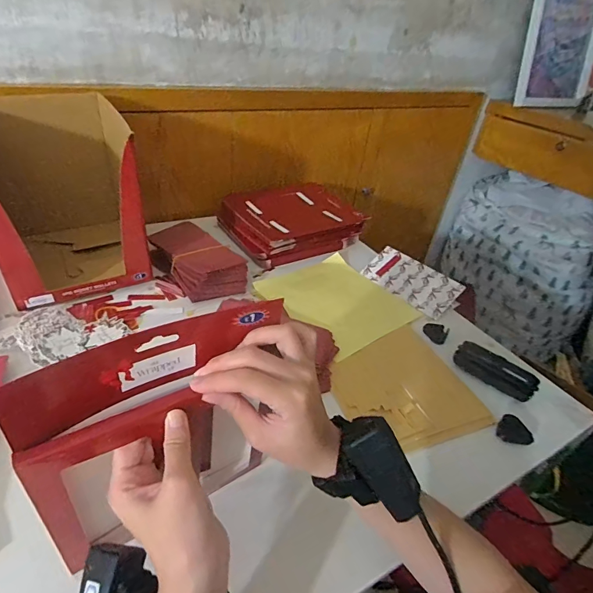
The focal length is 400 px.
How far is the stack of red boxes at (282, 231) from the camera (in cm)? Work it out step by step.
Opposite edges: (228, 234), (365, 216)
True size ≈ 29.9 cm
Size in the image = √((365 − 228)² + (234 − 216)²) = 138 px
Depth = focal length × true size / size in the image = 400 × 29.9 / 138 = 86.7 cm
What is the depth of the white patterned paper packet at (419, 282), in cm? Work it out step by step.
Opposite edges: (371, 260), (455, 306)
True size ≈ 18.2 cm
Size in the image = √((455 − 371)² + (306 − 260)²) = 96 px
Depth = focal length × true size / size in the image = 400 × 18.2 / 96 = 75.8 cm
